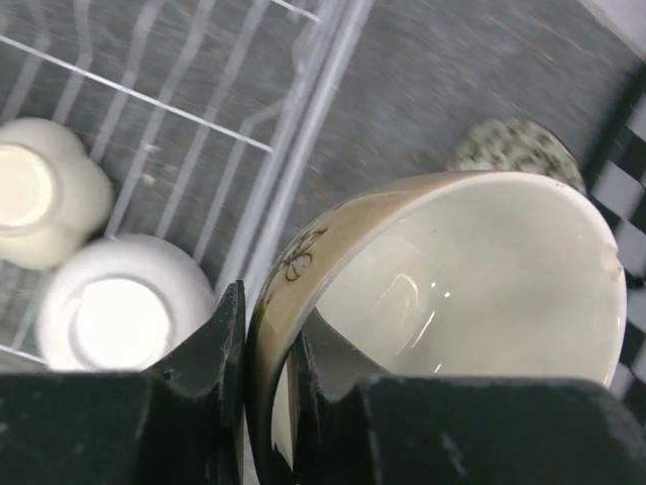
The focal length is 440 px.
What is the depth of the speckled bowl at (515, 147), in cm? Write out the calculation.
Physical span ~ 8.9 cm
Edges: (462, 139), (577, 161)
Apparent span = sqrt((577 - 462)**2 + (161 - 139)**2) = 117 px
Depth = focal length * physical span / apparent span = 440 * 8.9 / 117 = 33.5 cm
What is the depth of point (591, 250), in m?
0.13
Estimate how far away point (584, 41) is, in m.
0.39
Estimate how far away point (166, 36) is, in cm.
33.1
